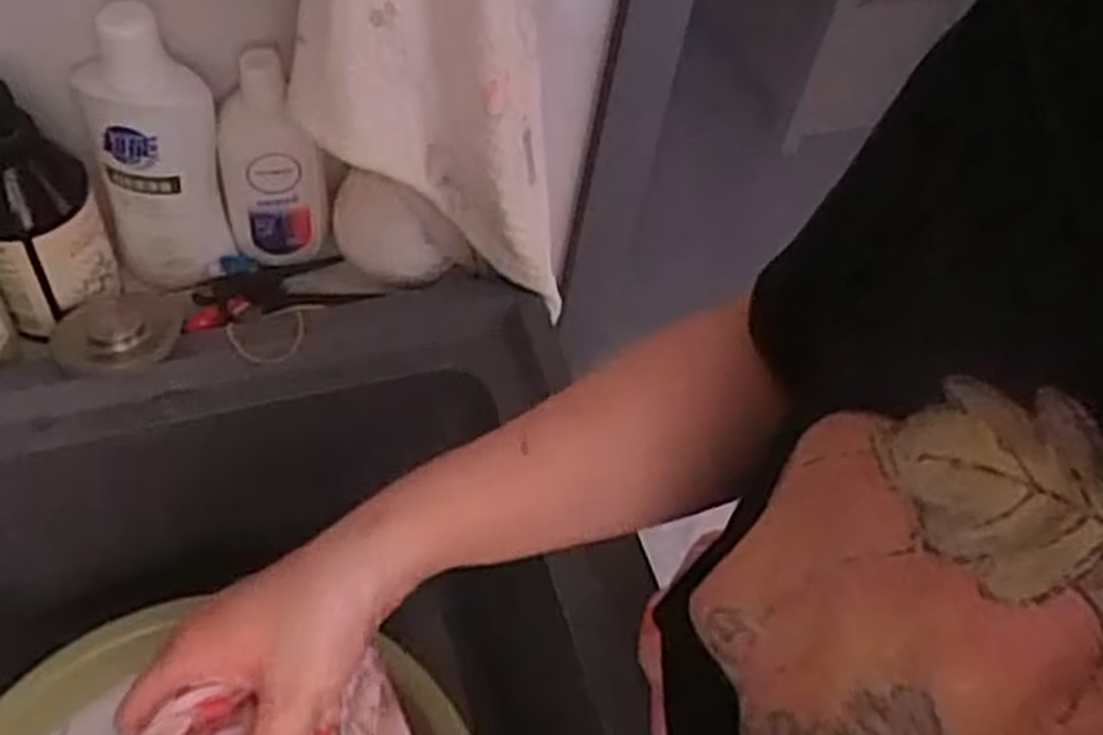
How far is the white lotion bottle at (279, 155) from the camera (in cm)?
72.3
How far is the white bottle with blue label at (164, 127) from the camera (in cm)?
70.1
